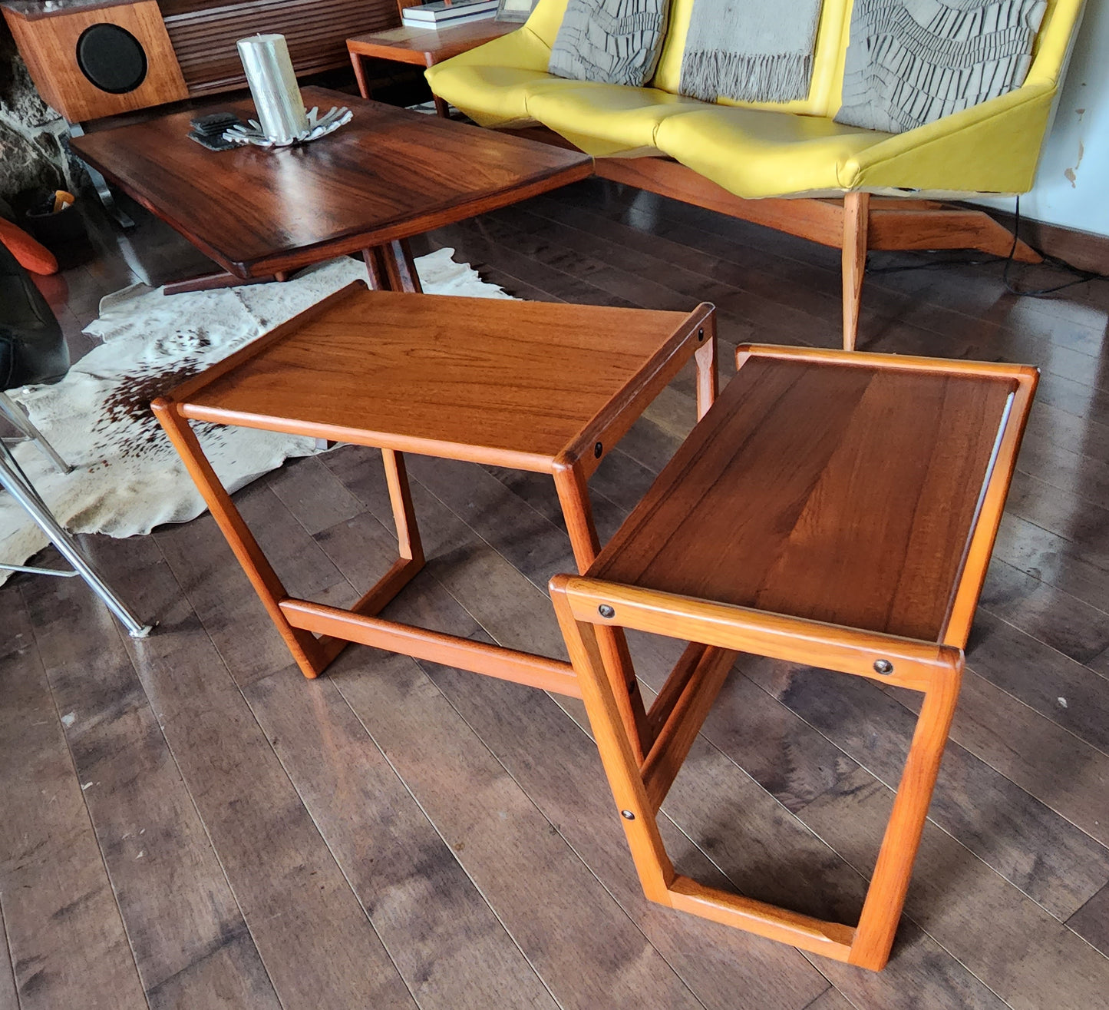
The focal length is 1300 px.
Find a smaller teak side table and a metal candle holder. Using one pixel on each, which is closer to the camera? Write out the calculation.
Smaller teak side table: at (804, 581), depth ~ 121.0 cm
Metal candle holder: at (278, 99), depth ~ 227.0 cm
Depths: 121.0 < 227.0
Closer to the camera: smaller teak side table
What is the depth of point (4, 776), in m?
1.671
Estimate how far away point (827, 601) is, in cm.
118.8
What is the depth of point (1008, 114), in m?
2.077
